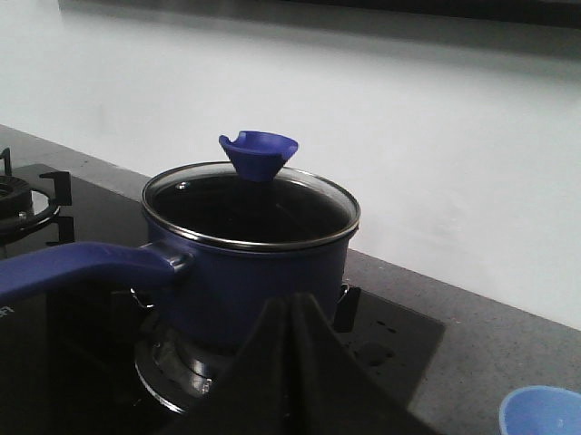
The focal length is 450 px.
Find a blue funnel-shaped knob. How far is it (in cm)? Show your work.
Pixel: (257, 154)
Opposite edges: (228, 156), (290, 156)
Apparent size = 290 - 228 = 62 px
Real size ≈ 4.6 cm
Distance = focal length × real size / apparent size = 450 × 4.6 / 62 = 33.4 cm
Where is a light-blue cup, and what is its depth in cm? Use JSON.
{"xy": [537, 410], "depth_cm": 26.0}
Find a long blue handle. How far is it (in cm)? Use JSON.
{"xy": [31, 274], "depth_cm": 20.7}
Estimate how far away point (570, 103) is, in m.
0.449
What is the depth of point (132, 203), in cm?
66.1
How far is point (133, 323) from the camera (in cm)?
37.3
